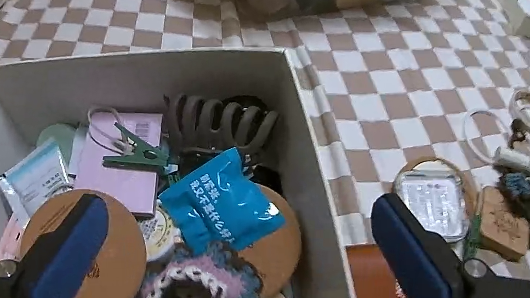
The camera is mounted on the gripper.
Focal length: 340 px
Is the white box at x=16, y=100 positioned on the right or on the left of the brown leather case at x=372, y=275, as seen in the image?
left
With the gripper camera view in mind, would the blue packet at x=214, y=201 be wider than 4 inches? Yes or no?
no
How should the brown leather case at x=372, y=275 be displaced, using the camera's left/right, up/down and forward/back directions, so that it sits where the blue packet at x=214, y=201 is?
left by 4.8 inches, up by 2.8 inches, back by 0.4 inches
